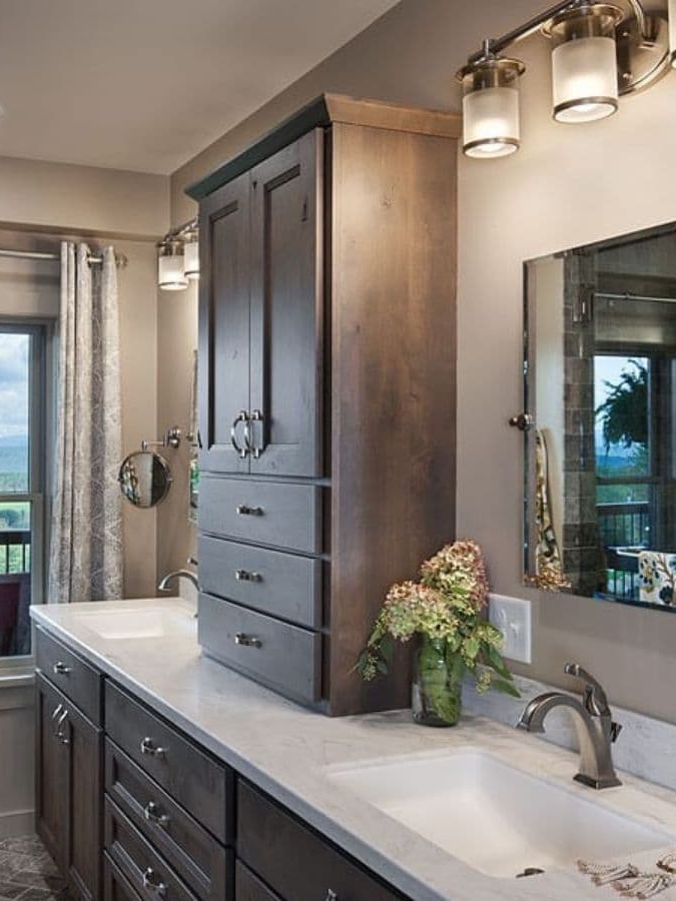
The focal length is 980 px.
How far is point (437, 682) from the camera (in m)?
2.045
